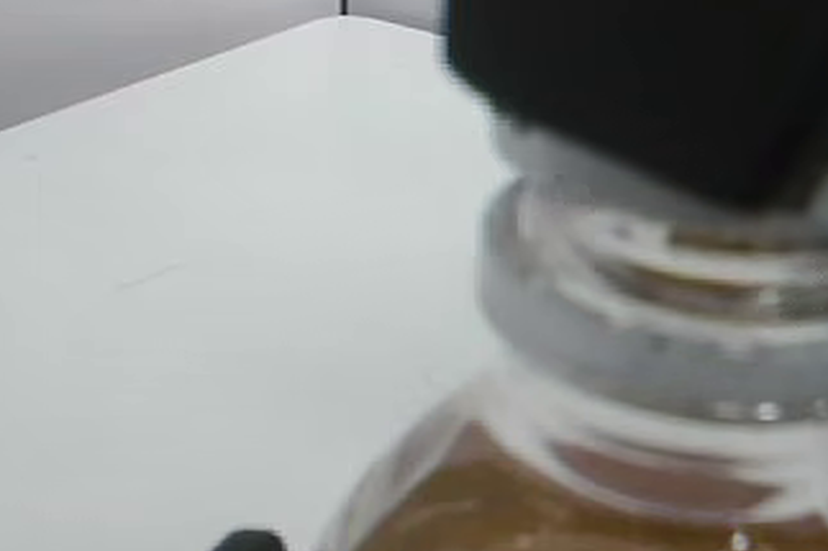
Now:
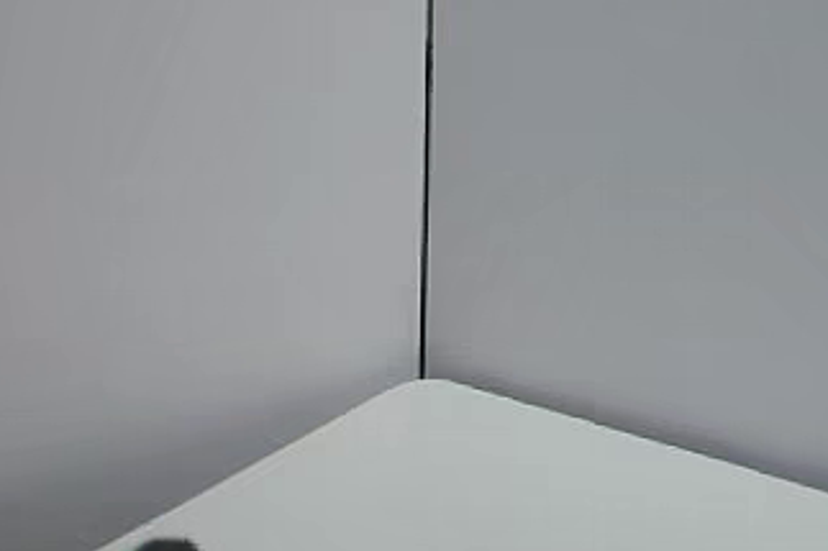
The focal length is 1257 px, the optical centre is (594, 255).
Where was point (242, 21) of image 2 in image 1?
out of view
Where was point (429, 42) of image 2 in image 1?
out of view
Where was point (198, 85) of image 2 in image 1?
out of view
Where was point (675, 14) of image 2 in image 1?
out of view
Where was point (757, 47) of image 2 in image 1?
out of view
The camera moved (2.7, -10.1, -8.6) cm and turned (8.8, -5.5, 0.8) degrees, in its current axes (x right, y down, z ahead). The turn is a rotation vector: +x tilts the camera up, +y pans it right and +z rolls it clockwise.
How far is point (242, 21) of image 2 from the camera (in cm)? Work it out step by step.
Same point in image 1: out of view, so can't triangulate
Estimated depth ~ 64.9 cm
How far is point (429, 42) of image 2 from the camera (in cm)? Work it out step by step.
Same point in image 1: out of view, so can't triangulate
Estimated depth ~ 74.5 cm
